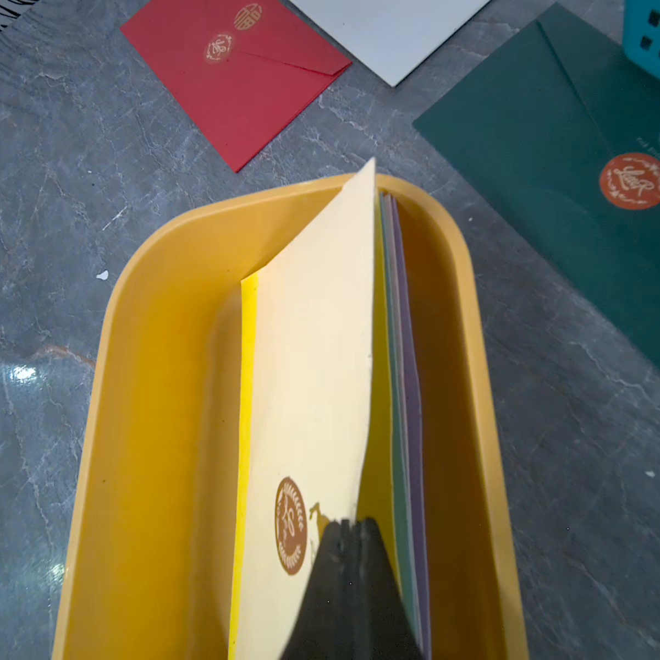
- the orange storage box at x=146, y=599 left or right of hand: Left.
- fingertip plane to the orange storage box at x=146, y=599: 3 cm.
